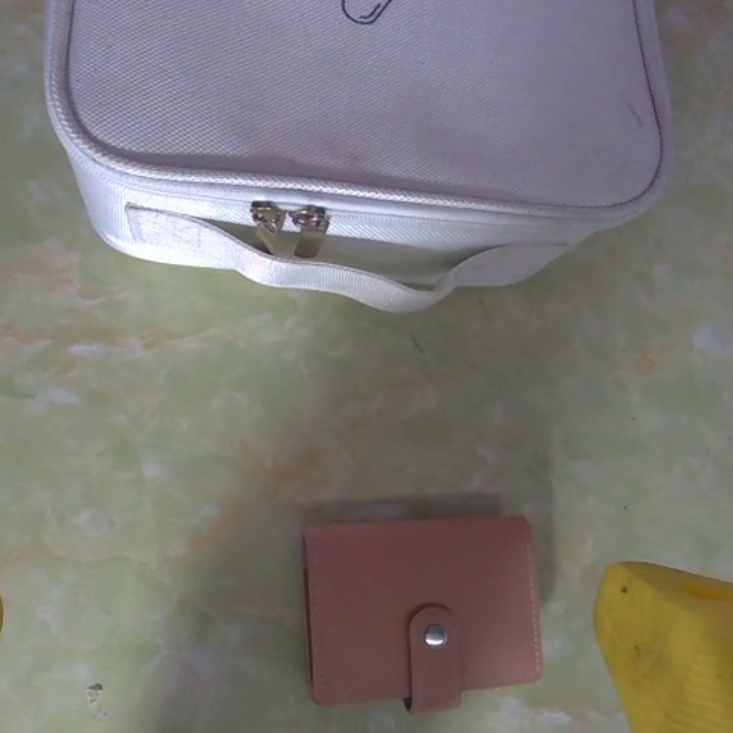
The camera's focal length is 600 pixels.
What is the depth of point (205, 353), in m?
0.295
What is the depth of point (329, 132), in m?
0.224
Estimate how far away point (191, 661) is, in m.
0.262
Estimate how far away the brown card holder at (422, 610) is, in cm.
27.3
